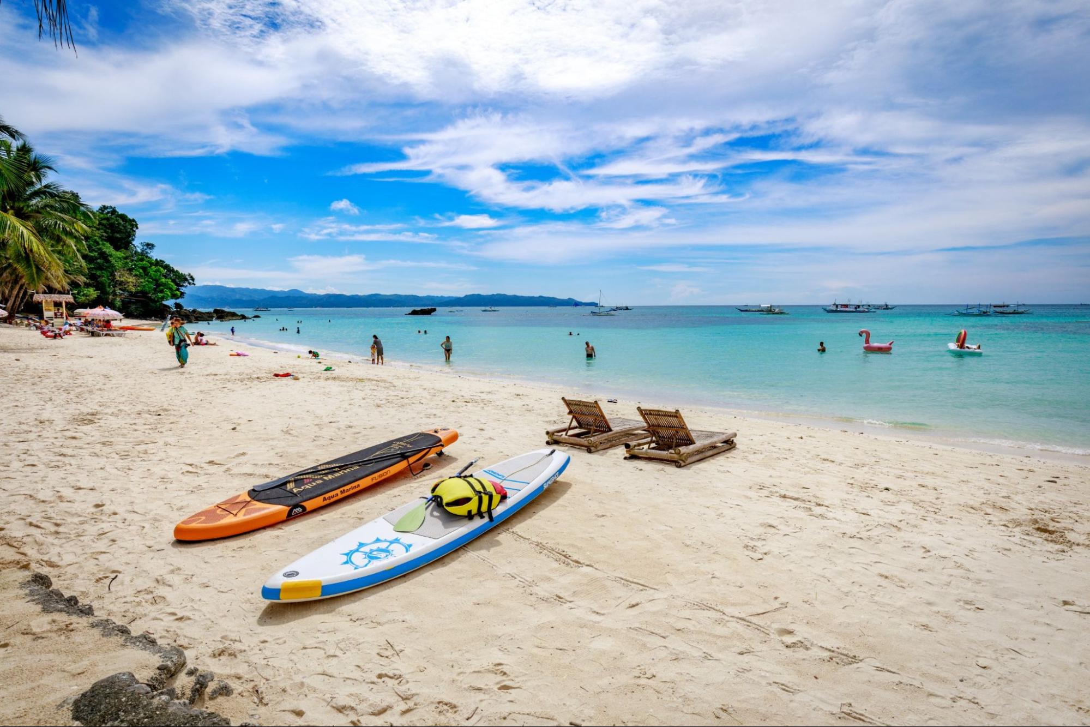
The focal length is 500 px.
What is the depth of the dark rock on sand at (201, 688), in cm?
311.3
